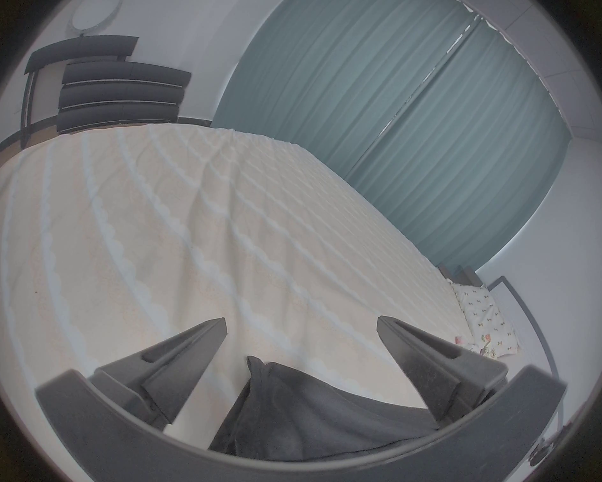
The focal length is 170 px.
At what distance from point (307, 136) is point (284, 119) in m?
0.295

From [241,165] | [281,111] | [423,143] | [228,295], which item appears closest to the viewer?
[228,295]

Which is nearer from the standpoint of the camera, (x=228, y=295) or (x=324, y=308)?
(x=228, y=295)

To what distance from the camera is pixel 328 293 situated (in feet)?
0.807

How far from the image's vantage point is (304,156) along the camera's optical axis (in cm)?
85.9

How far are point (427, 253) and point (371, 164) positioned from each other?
1.001 metres

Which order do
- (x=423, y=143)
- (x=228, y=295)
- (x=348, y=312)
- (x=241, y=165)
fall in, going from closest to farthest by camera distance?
(x=228, y=295), (x=348, y=312), (x=241, y=165), (x=423, y=143)

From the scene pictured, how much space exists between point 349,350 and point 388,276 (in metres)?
0.294

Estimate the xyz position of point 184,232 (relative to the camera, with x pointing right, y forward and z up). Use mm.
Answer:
(-139, 171, 10)

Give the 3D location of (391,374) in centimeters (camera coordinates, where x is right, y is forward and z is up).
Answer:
(14.2, 19.6, -21.1)

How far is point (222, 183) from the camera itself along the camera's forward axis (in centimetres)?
27.4

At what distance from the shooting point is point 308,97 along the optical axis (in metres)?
1.177

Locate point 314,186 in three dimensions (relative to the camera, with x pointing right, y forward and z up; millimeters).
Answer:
(47, 566, 191)

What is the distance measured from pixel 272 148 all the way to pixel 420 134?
1229 mm

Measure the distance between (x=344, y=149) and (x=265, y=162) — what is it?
3.571 ft

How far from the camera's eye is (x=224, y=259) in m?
0.181

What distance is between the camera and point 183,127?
31.4 centimetres

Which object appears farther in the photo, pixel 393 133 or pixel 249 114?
pixel 249 114

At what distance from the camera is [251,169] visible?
1.251 feet

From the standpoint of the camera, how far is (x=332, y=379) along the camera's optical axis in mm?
152

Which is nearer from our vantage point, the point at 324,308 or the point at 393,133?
the point at 324,308

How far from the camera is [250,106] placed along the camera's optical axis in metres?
1.361

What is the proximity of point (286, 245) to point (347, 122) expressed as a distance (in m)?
1.414
